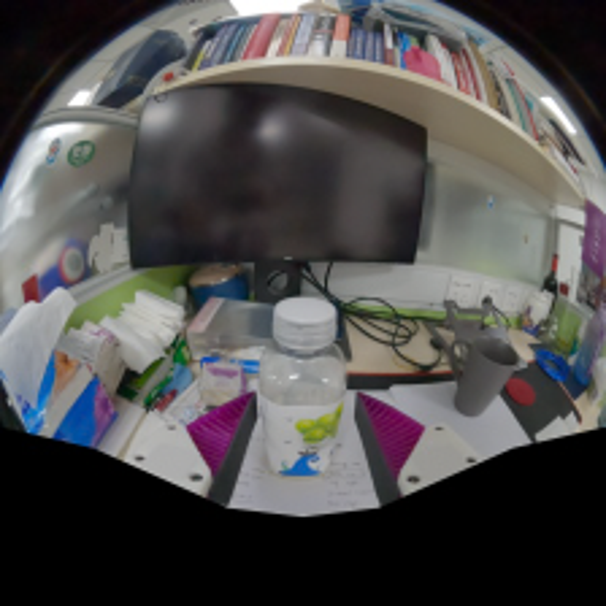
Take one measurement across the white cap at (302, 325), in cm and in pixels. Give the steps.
True span ≈ 3.8 cm
Endpoints: (274, 325), (336, 325)
Span in the image = 336 - 274 = 62 px
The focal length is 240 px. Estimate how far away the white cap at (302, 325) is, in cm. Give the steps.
Depth = focal length × true span / span in the image = 240 × 3.8 / 62 = 14.7 cm
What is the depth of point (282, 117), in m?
0.297
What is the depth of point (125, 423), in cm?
20.7
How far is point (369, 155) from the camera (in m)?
0.355
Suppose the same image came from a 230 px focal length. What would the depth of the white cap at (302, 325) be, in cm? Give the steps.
Depth = focal length × true span / span in the image = 230 × 3.8 / 62 = 14.1 cm
